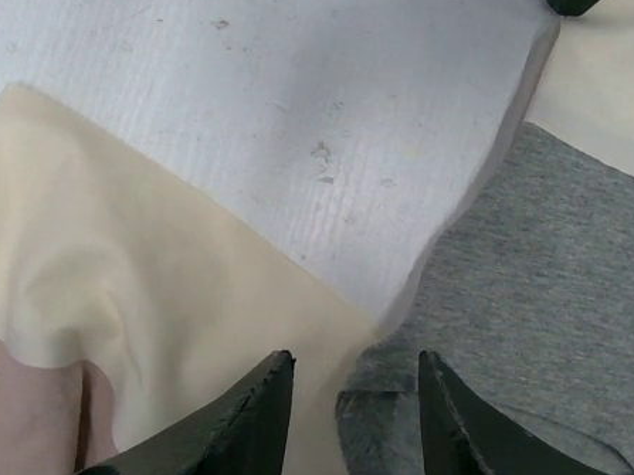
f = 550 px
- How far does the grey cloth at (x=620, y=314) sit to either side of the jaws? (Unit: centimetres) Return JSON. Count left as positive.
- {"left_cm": -8.3}
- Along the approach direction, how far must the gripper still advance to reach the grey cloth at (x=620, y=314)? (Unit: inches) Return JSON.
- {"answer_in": 1.0}
